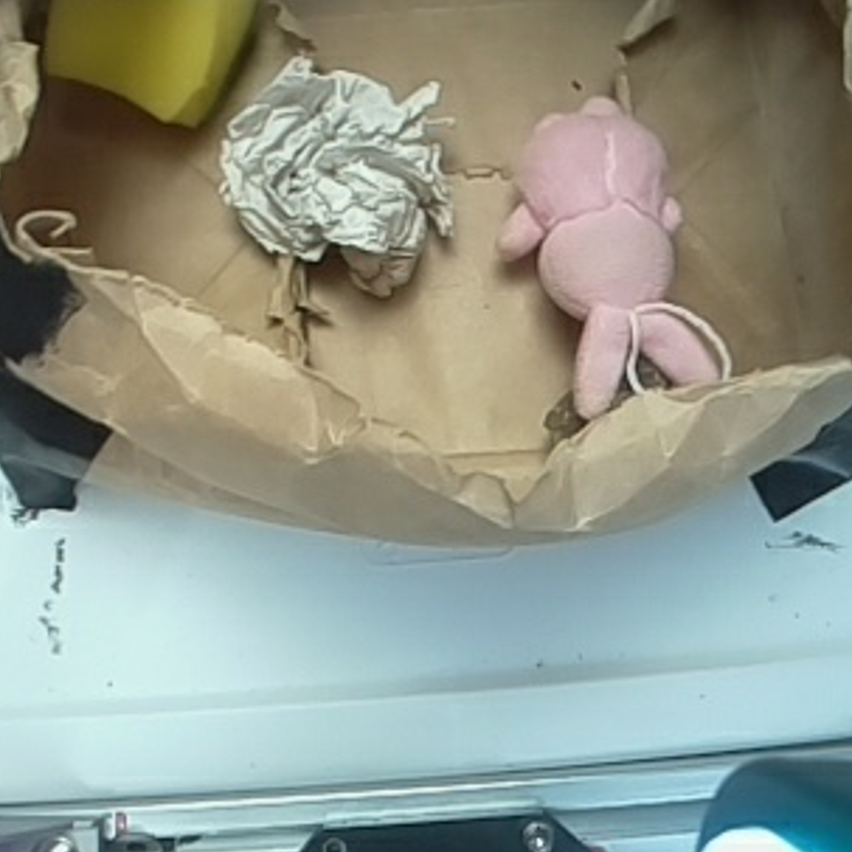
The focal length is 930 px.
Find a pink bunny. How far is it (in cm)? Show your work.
Position in the image: (597, 212)
Edge pixels: (554, 116), (634, 368)
Span in pixels = √((634 - 554)² + (368 - 116)²) = 264 px
True span ≈ 7.8 cm
Distance = focal length × true span / span in pixels = 930 × 7.8 / 264 = 27.5 cm
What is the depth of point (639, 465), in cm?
16.7
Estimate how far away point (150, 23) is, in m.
0.272
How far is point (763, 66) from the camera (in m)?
0.293
